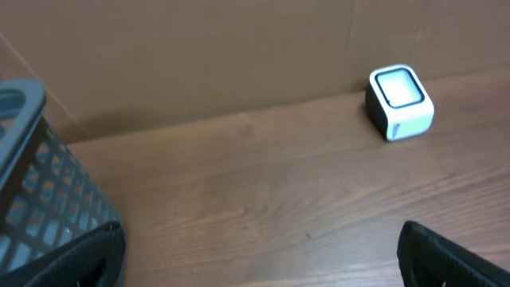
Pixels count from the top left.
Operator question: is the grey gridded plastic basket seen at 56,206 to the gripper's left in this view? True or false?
True
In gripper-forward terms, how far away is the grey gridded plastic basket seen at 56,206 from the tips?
0.149 m
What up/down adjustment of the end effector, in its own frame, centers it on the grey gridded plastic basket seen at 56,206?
Down: 0.112 m
